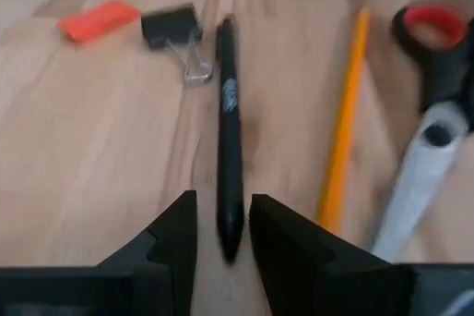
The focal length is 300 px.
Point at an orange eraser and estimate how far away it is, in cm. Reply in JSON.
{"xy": [85, 26], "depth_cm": 17.7}
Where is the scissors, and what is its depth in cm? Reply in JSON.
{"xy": [452, 63], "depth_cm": 14.7}
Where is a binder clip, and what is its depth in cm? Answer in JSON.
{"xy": [171, 26], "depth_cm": 17.0}
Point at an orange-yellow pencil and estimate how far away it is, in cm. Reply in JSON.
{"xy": [333, 191], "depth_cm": 11.1}
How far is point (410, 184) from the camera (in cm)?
11.2
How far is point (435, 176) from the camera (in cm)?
11.4
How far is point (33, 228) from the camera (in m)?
0.107
